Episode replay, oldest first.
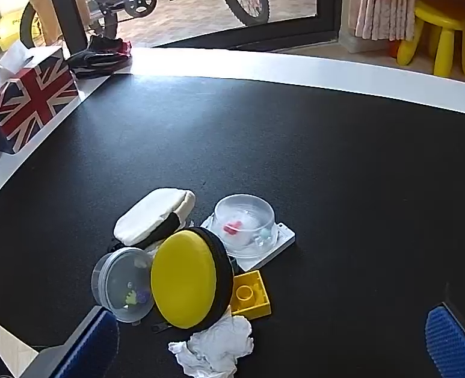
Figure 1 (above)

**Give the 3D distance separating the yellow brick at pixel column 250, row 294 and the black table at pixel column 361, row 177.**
17.9 cm

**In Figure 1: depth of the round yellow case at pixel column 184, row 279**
26.1 cm

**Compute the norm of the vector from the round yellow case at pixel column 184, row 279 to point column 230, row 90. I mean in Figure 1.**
33.2 cm

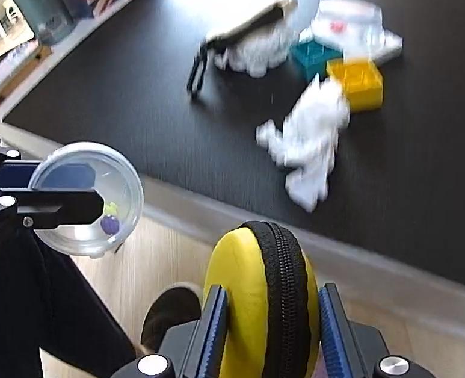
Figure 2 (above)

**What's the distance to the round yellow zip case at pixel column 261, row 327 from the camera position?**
10.4 cm

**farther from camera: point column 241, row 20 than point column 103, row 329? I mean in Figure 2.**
no

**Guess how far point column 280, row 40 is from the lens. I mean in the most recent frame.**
27.6 cm

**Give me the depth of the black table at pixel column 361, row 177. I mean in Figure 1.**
36.8 cm

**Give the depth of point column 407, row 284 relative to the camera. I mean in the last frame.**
17.5 cm

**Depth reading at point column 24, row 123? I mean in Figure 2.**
36.6 cm

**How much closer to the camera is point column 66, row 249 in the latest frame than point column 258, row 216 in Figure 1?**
12.6 cm

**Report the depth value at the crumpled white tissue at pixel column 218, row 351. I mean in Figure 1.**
23.6 cm

